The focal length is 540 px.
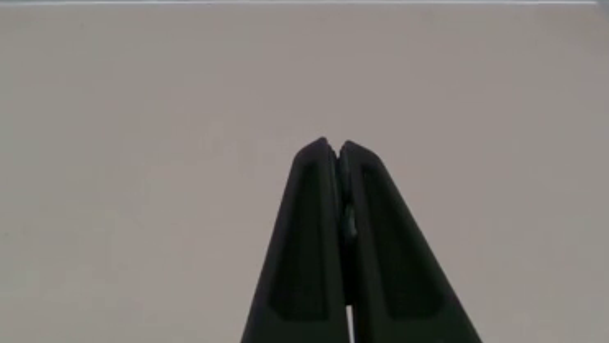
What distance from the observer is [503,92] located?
0.562m

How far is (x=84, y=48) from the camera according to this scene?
2.057 ft

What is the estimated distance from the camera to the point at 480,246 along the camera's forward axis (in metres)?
0.405

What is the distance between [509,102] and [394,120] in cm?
12.7

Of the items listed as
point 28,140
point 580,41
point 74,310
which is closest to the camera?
point 74,310

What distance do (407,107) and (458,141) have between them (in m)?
0.067

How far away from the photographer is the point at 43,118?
0.521 m

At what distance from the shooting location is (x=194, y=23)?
674mm

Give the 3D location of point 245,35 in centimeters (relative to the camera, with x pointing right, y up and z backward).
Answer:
(-7.2, 16.5, -65.1)

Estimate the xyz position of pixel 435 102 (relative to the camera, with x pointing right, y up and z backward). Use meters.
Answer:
(0.133, 0.070, -0.547)

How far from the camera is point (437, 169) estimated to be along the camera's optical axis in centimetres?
46.8

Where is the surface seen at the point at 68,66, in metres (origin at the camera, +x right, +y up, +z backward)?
(-0.265, 0.117, -0.595)

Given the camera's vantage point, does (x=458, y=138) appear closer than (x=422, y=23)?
Yes

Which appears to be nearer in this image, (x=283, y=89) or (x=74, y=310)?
(x=74, y=310)

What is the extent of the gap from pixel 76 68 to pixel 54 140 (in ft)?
0.427

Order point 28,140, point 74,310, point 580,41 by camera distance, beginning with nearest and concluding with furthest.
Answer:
point 74,310 → point 28,140 → point 580,41

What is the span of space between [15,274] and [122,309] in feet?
0.292

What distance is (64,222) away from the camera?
16.55 inches

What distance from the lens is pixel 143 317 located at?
0.357 metres

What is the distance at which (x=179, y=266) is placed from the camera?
1.274 feet

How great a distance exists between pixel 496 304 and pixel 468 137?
0.614 feet

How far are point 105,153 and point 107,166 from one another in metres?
0.019

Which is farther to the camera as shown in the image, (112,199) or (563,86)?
(563,86)
